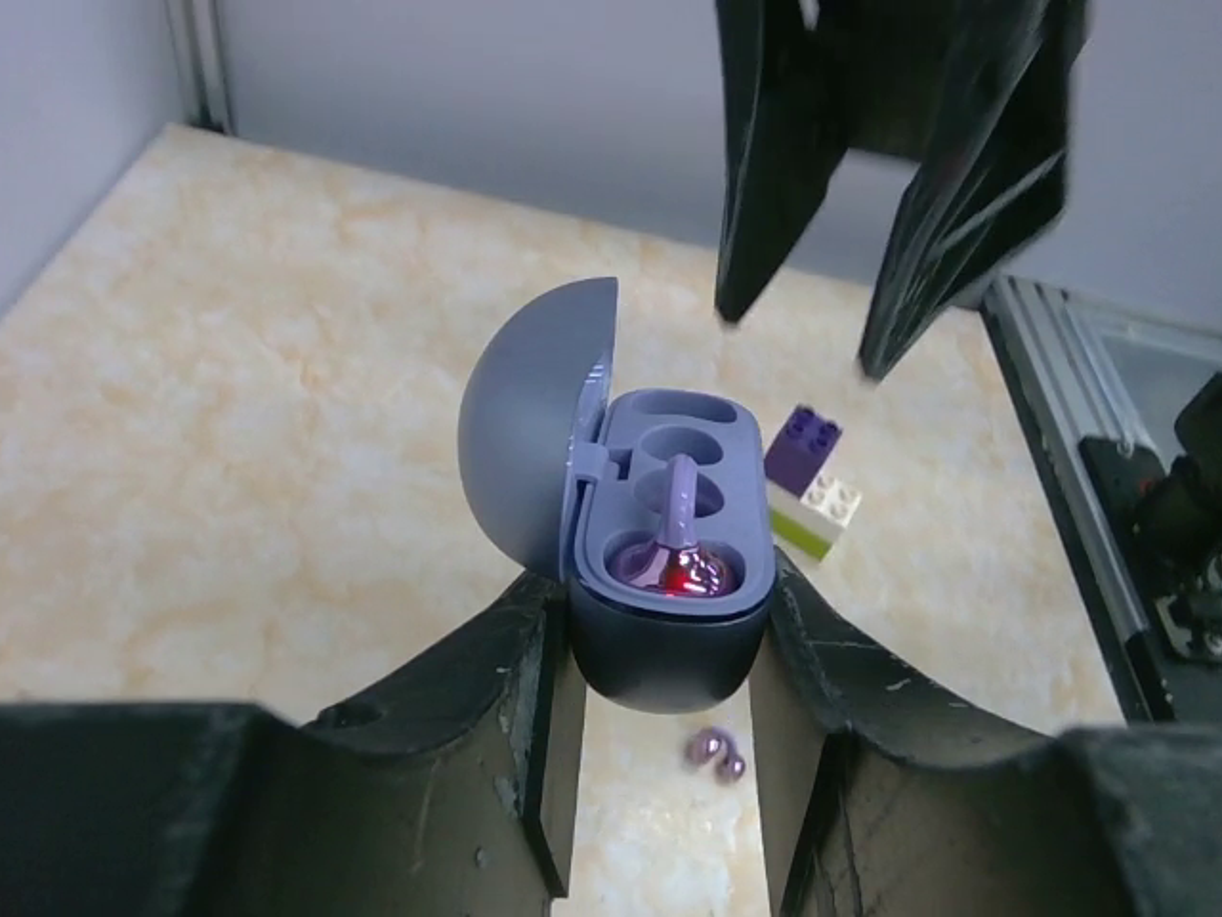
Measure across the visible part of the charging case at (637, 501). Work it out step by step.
True size ~ 6.4 cm
Edges: (510, 318), (751, 665)
Apparent size = sqrt((751 - 510)**2 + (665 - 318)**2) = 422 px
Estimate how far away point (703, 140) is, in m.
0.716
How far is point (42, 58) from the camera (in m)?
0.487
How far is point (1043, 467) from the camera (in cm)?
66.0
